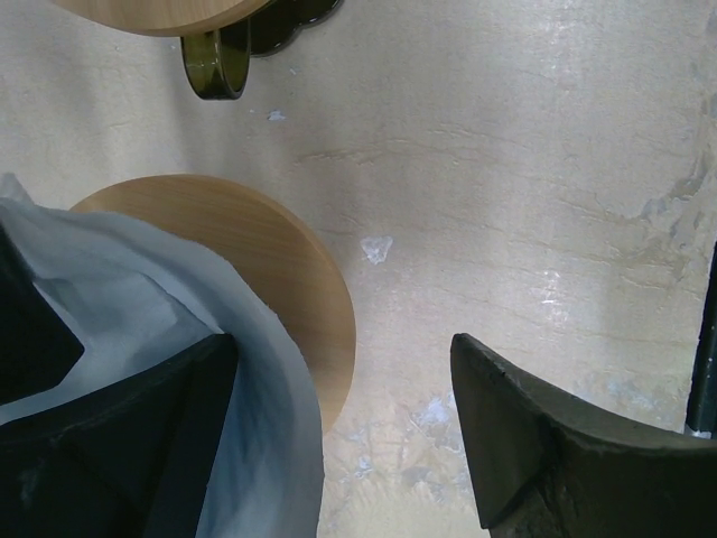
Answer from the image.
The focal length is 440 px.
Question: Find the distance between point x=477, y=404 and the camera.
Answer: The depth is 0.116 metres.

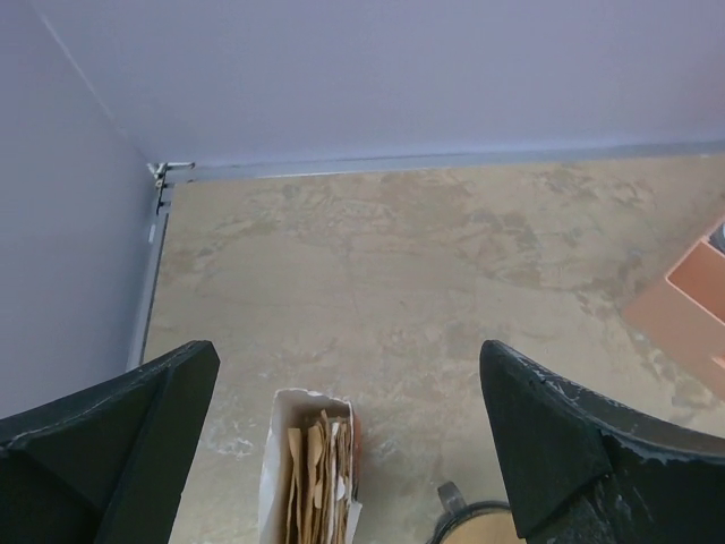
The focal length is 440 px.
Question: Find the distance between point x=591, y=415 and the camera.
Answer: The depth is 0.082 metres.

